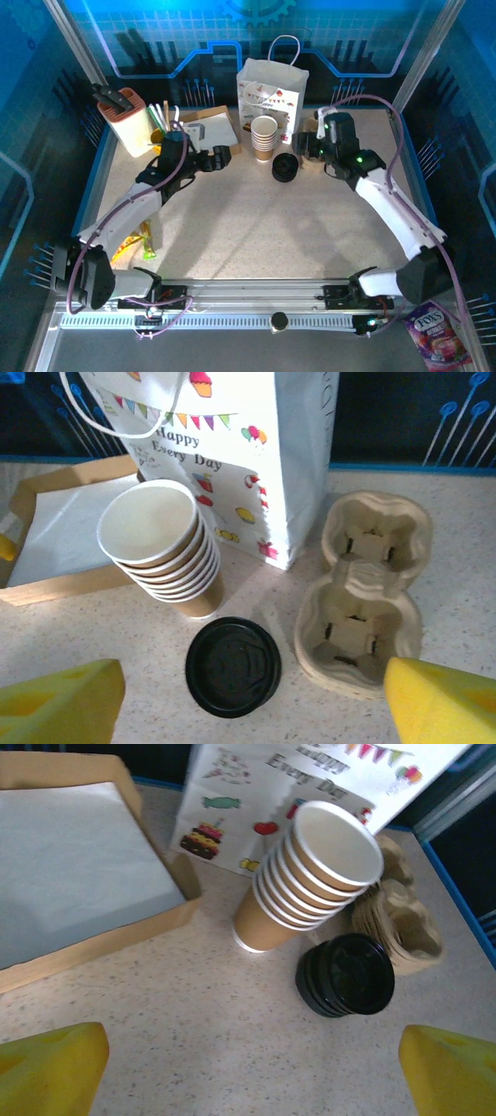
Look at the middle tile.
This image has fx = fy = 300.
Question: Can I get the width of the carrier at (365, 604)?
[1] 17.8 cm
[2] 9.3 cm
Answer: [2] 9.3 cm

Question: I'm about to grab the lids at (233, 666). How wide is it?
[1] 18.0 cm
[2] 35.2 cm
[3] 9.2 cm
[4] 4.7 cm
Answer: [3] 9.2 cm

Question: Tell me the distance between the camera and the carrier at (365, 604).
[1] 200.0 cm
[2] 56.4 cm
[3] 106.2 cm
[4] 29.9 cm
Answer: [4] 29.9 cm

